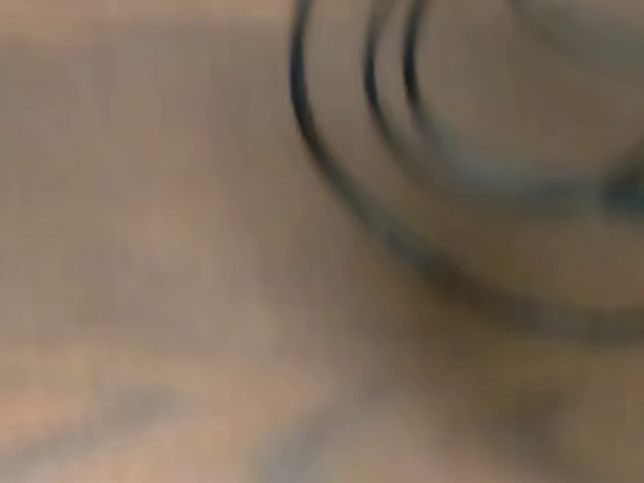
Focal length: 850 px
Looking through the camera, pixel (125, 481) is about 0.322 m away.
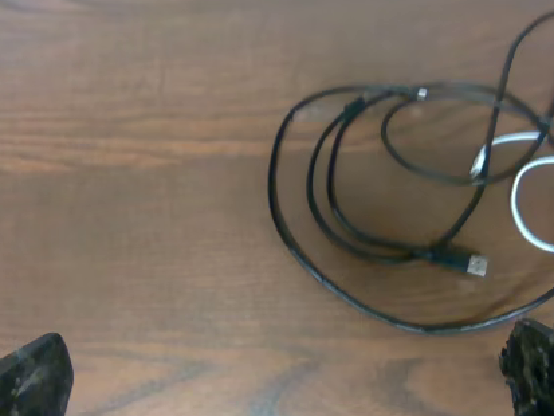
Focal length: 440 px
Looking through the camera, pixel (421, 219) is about 0.366 m away.
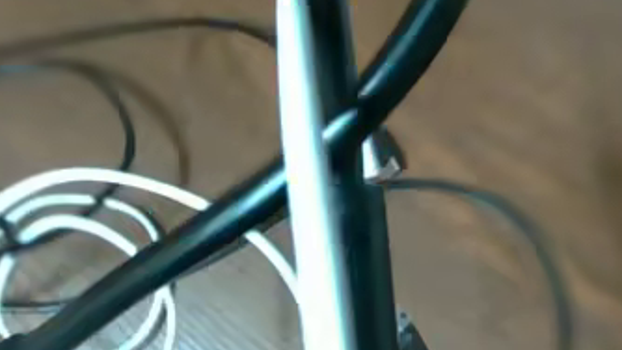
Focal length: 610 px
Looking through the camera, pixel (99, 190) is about 0.326 m away.
